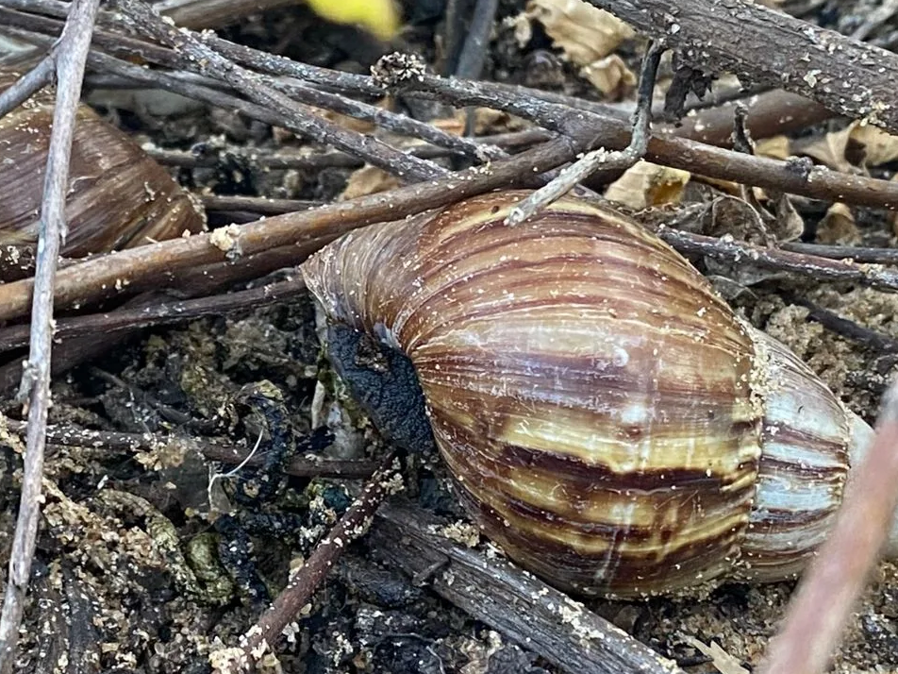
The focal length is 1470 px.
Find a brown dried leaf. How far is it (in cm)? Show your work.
Pixel: (575, 25)
Edges: (529, 2), (618, 45)
Size in pixels = sqrt((618 - 529)^2 + (45 - 2)^2) = 99 px
Physical size: about 1.5 cm
Distance from the camera = focal length * physical size / size in pixels = 1470 * 1.5 / 99 = 22.3 cm
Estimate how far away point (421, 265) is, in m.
0.156
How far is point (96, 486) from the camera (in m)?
0.176
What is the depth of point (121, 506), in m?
0.173
